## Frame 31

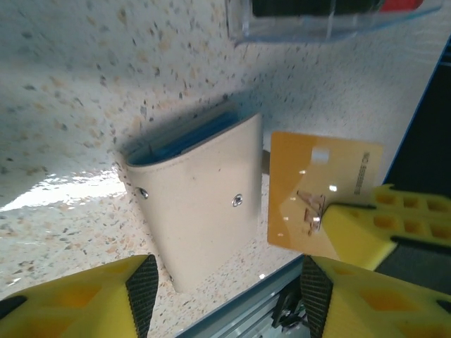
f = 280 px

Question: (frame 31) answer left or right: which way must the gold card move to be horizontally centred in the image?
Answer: left

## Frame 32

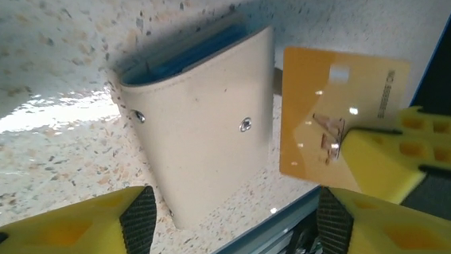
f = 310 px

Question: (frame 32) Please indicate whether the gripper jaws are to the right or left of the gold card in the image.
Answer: left

